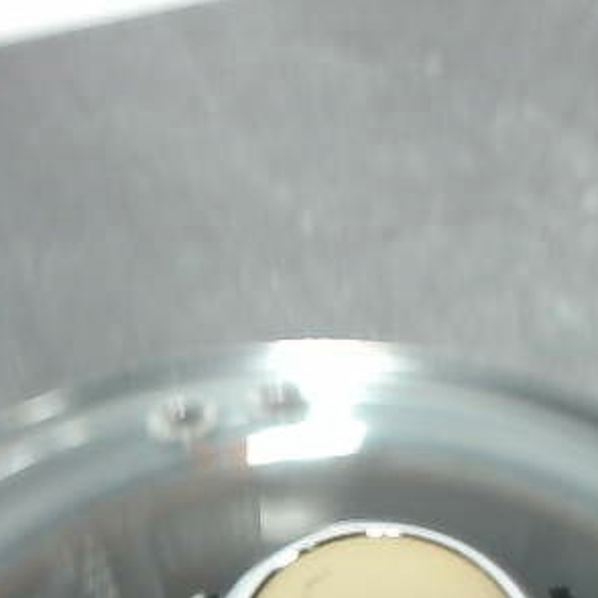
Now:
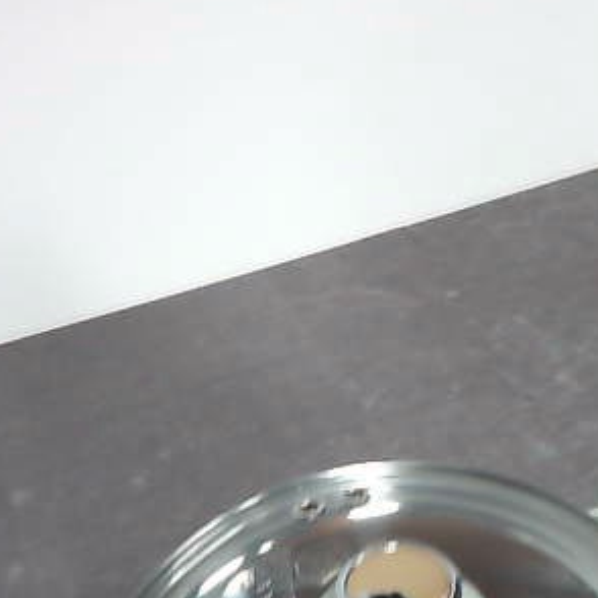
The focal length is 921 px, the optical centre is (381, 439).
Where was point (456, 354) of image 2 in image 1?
[438, 157]
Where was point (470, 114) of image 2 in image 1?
out of view
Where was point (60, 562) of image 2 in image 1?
out of view
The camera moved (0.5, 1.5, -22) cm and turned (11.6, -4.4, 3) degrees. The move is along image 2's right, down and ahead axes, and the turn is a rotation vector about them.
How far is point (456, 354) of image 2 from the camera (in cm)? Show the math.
Same point in image 1: (438, 157)
Lens distortion: small
With the camera's turn undone = (438, 157) rotated by (-11.6, 4.4, -3) degrees = (496, 346)
Shift in x = 496 - 456 = 40 px
Pixels from centre = 496 - 381 = 115 px
Depth = (focal length × move right - pixels from centre × move ahead) / shift = (921 × 0.5 - 115 × (-22)) / 40 = (460.5 - (-2530)) / 40 = 2990.5 / 40 = 74.8 cm
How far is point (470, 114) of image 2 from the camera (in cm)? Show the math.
Same point in image 1: out of view, so can't triangulate
Depth by eye ≈ 87.8 cm
